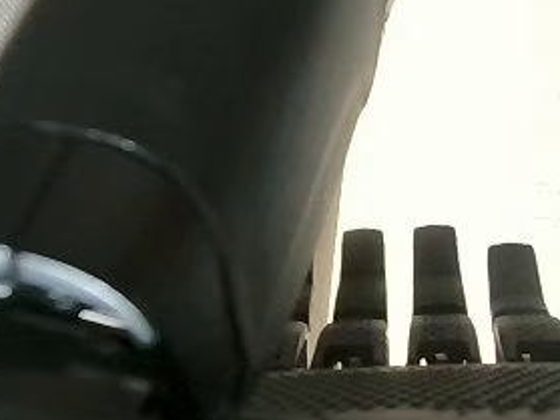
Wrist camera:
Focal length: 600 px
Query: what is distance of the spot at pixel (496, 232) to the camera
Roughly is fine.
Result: 57 cm.
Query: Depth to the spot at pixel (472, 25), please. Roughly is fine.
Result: 55 cm.
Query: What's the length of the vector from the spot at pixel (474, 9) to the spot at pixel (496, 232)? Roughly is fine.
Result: 21 cm.
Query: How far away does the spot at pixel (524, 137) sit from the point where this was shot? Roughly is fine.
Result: 54 cm.
